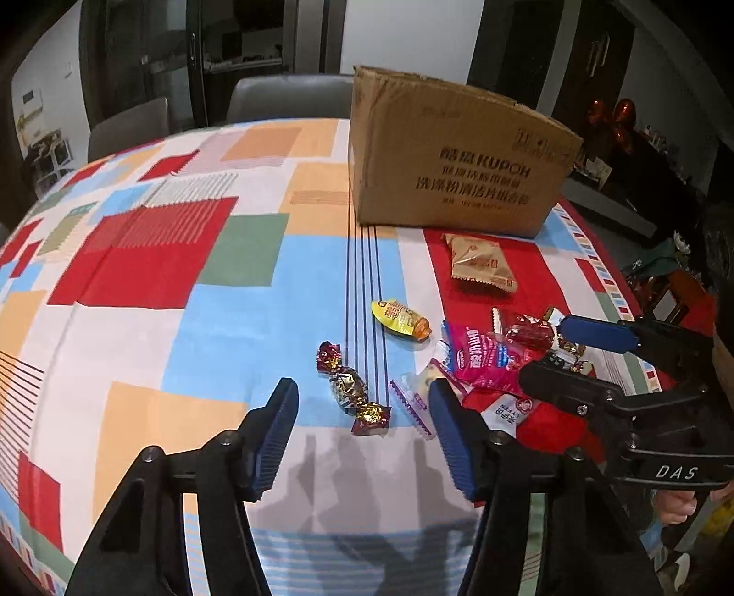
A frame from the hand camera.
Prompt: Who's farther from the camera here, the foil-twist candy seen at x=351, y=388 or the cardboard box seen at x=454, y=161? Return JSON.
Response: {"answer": "cardboard box"}

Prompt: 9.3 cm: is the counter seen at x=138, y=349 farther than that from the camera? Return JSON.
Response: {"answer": true}

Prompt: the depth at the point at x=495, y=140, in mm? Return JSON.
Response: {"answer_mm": 200}

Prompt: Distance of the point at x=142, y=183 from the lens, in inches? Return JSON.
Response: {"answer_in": 13.2}

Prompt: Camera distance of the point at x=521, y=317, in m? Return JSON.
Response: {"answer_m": 0.206}

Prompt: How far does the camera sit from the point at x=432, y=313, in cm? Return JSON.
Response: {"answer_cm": 22.3}

